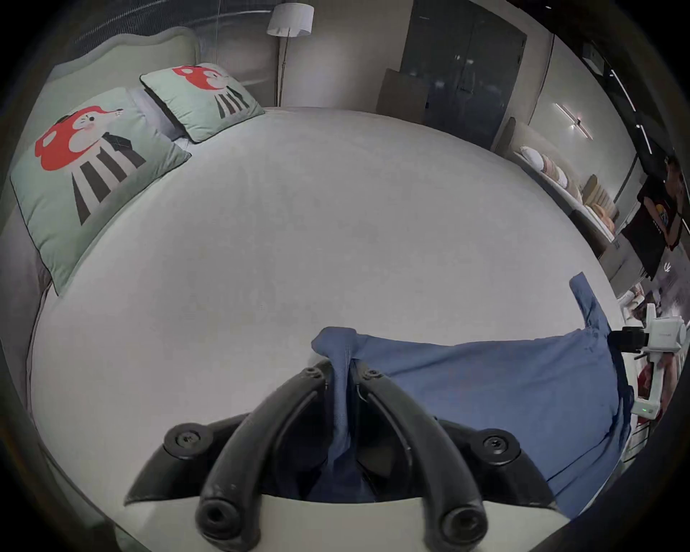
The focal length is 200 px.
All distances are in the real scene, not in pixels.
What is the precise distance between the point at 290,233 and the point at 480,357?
0.717 feet

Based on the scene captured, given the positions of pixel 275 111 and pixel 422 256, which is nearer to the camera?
pixel 422 256

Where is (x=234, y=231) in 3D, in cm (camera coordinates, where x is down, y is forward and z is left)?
(-4.9, 20.3, 12.3)

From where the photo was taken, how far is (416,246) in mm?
218

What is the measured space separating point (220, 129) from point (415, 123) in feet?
4.707

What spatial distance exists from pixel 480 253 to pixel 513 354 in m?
0.136

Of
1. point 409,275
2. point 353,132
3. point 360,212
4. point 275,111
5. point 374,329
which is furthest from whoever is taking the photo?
point 275,111

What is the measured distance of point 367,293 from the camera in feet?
0.573

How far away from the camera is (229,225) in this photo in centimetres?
20.8

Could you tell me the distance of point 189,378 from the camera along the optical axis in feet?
0.365

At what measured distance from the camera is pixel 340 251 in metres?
0.200

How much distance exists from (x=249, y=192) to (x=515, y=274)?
385 millimetres

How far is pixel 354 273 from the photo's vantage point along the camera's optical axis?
0.610ft

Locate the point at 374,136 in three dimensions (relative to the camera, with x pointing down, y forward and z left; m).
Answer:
(-0.393, 0.487, -0.081)

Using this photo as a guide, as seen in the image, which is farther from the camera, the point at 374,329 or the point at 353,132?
the point at 353,132

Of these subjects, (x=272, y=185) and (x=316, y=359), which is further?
(x=272, y=185)

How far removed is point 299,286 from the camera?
0.562 feet

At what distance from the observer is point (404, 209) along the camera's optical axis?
0.261 metres

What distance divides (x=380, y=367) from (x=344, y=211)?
18.1 cm

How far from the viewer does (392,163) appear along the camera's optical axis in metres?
0.363

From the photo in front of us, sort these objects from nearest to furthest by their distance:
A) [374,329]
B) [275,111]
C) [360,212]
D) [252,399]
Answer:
[252,399]
[374,329]
[360,212]
[275,111]

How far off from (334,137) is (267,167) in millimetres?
233

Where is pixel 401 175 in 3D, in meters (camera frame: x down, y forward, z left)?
(-0.181, 0.331, -0.101)
